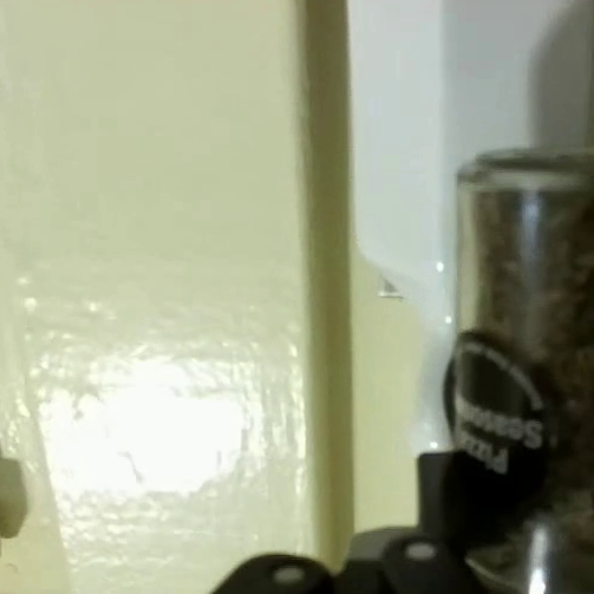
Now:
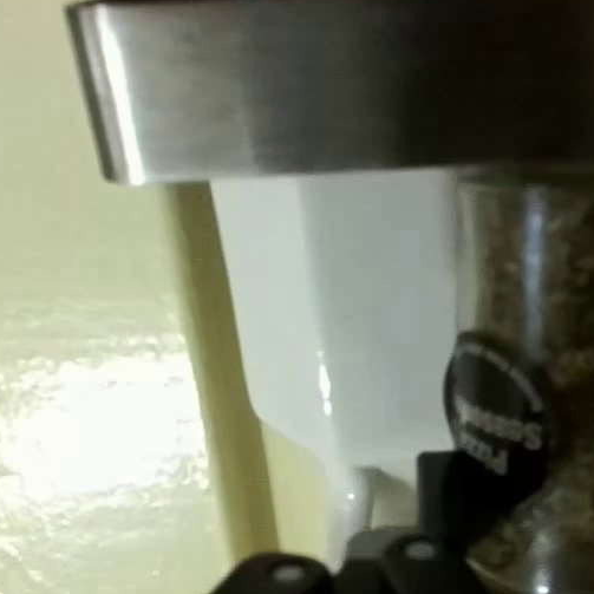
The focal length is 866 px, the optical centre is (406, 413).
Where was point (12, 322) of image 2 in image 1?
[131, 155]
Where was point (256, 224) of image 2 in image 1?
[394, 28]
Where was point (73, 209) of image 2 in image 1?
[205, 40]
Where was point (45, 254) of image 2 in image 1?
[172, 85]
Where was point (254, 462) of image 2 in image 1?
[340, 333]
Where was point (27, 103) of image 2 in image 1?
out of view
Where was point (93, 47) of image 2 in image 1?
out of view
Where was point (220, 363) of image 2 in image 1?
[323, 215]
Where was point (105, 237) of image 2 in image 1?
[232, 72]
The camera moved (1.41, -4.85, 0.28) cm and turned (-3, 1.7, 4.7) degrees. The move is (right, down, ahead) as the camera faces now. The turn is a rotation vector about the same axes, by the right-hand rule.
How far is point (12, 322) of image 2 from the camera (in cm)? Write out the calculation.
In image 1: (131, 155)
Lens distortion: small
With the camera's turn undone = (131, 155) rotated by (3, -1.7, -4.7) degrees = (75, 127)
Disparity in y = 127 - 322 = -195 px
Pixels from centre = 127 - 413 = -286 px
Depth = (focal length * move down - pixels from centre * move ahead) / disparity = (866 * (-4.85) - (-286) * 0.28) / (-195) = (-4200.1 - (-80.08)) / (-195) = -4120.02 / (-195) = 21.1 cm
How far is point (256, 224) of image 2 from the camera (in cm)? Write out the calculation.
In image 1: (394, 28)
Lens distortion: small
With the camera's turn undone = (394, 28) rotated by (3, -1.7, -4.7) degrees = (333, -25)
Disparity in y = -25 - 224 = -249 px
Pixels from centre = -25 - 413 = -438 px
Depth = (focal length * move down - pixels from centre * move ahead) / disparity = (866 * (-4.85) - (-438) * 0.28) / (-249) = (-4200.1 - (-122.64)) / (-249) = -4077.46 / (-249) = 16.4 cm
